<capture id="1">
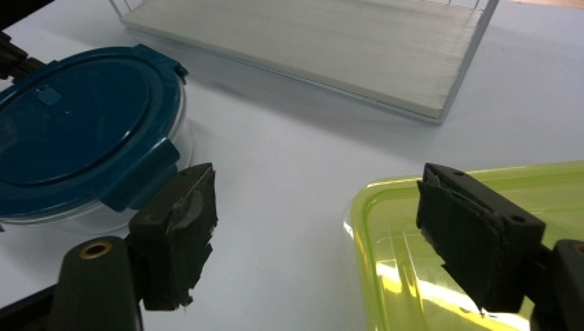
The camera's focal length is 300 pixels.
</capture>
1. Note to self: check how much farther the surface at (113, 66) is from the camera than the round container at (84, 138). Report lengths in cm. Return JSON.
{"answer_cm": 3.6}
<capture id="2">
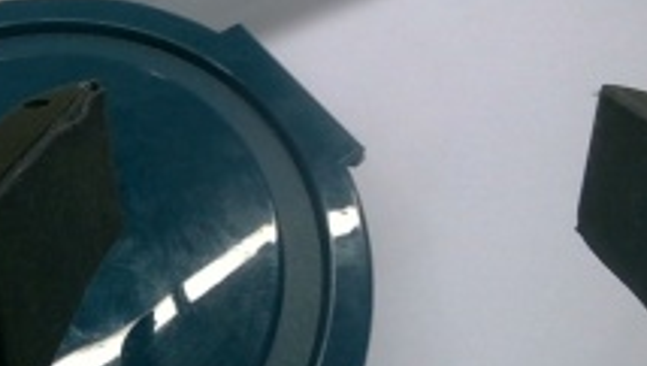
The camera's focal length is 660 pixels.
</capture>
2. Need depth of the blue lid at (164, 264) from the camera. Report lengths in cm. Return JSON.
{"answer_cm": 14.6}
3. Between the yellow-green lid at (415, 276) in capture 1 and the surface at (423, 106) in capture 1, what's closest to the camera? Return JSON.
{"answer": "yellow-green lid at (415, 276) in capture 1"}
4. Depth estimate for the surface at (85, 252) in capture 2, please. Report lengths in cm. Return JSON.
{"answer_cm": 9.4}
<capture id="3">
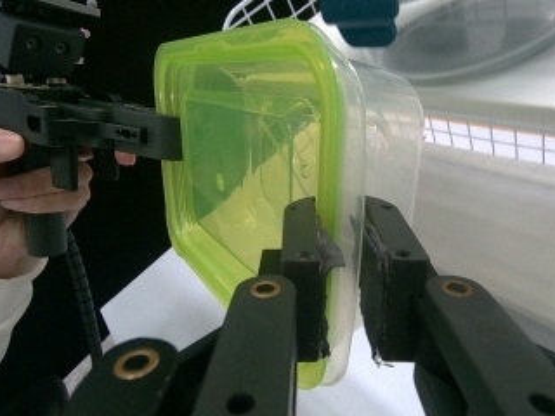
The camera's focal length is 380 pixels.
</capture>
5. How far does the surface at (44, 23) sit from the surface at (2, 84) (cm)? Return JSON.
{"answer_cm": 4.5}
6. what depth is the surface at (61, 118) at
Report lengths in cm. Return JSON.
{"answer_cm": 20.8}
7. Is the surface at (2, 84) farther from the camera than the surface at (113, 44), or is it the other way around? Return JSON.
{"answer": "surface at (113, 44)"}
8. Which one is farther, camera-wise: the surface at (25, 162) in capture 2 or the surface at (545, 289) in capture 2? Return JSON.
{"answer": "surface at (545, 289) in capture 2"}
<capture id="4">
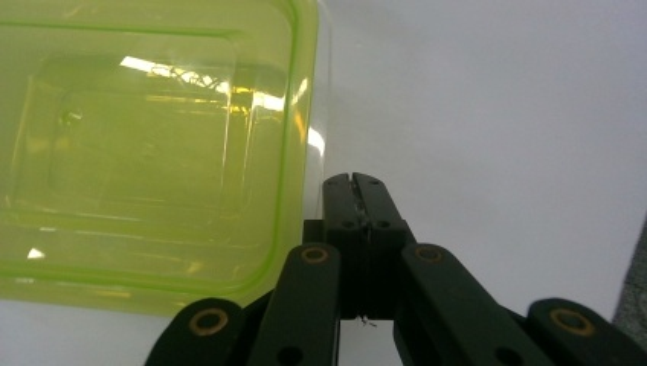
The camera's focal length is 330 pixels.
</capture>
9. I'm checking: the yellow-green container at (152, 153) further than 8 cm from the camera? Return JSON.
{"answer": true}
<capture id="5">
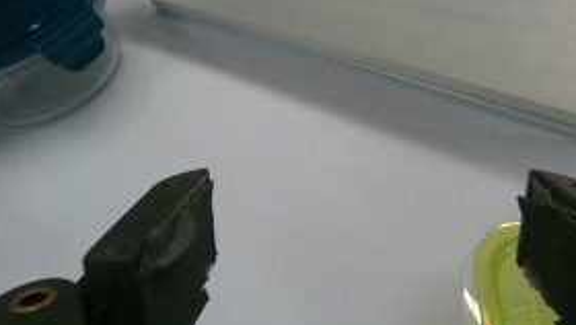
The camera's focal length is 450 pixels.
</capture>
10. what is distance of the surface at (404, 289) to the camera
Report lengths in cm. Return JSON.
{"answer_cm": 20.8}
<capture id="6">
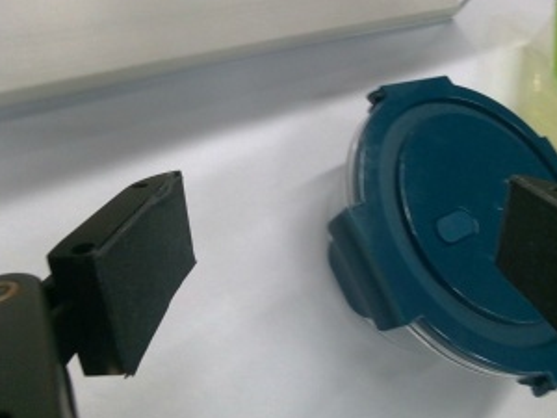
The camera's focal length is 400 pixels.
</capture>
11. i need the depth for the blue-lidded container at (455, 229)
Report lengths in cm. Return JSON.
{"answer_cm": 16.2}
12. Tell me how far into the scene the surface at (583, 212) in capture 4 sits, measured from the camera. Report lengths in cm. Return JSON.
{"answer_cm": 16.3}
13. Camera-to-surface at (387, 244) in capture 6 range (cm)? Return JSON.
{"answer_cm": 15.1}
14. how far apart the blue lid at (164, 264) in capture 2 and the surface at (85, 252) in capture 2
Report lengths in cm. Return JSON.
{"answer_cm": 5.2}
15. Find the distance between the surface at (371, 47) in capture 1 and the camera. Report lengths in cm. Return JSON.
{"answer_cm": 28.9}
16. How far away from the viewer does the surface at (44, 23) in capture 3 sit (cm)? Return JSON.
{"answer_cm": 23.8}
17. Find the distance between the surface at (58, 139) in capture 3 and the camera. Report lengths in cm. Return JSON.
{"answer_cm": 20.6}
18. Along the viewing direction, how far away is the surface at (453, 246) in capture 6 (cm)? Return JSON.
{"answer_cm": 16.0}
